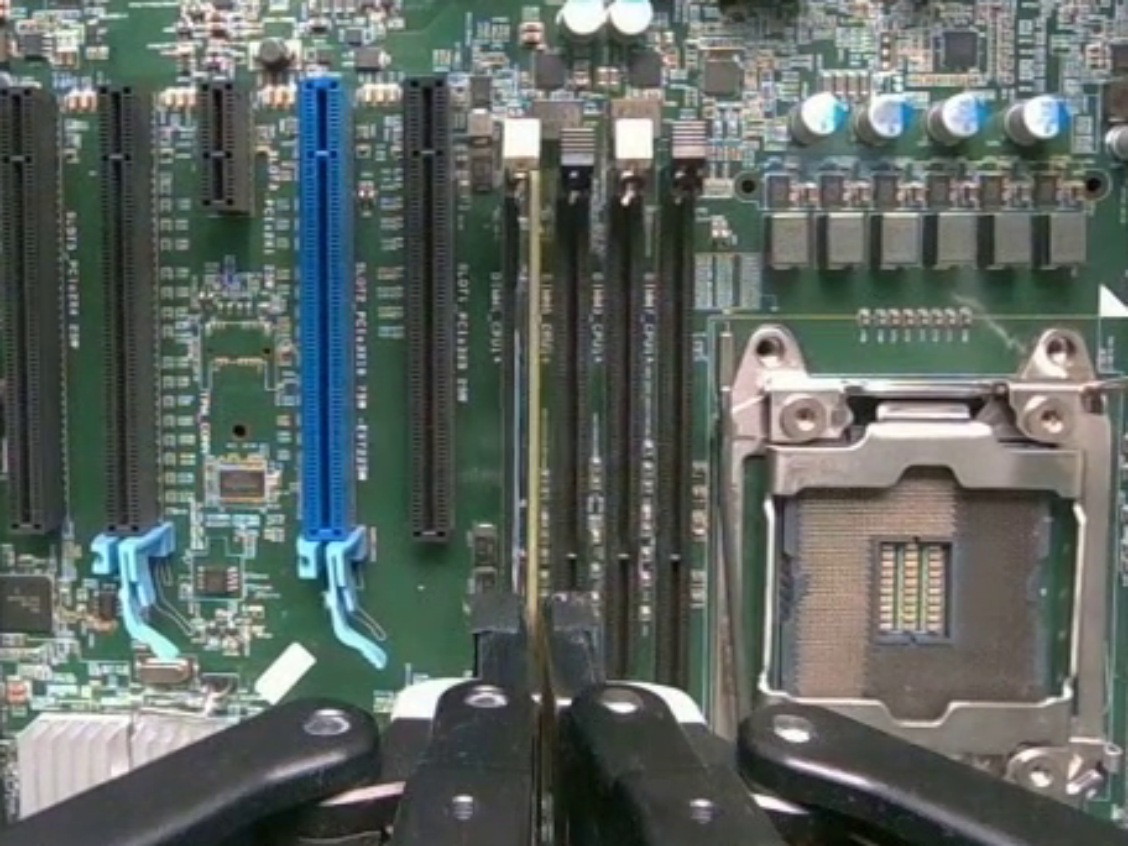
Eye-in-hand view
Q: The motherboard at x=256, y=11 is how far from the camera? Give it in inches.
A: 7.8 in
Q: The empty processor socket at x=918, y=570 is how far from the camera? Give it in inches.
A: 7.5 in
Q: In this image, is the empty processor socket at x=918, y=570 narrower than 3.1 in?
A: yes
